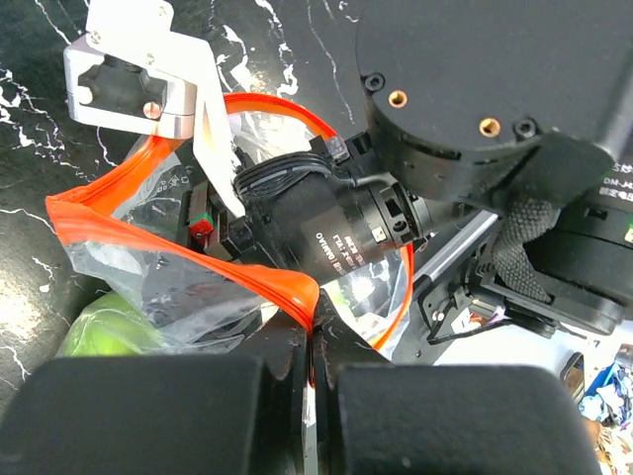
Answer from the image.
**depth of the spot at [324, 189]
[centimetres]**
16.1 cm

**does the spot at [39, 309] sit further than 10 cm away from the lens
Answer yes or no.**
yes

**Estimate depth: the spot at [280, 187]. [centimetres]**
16.3 cm

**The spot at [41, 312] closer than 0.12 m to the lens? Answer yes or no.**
no

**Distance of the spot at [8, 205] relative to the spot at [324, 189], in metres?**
0.215 m

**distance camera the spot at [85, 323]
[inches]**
9.4 in

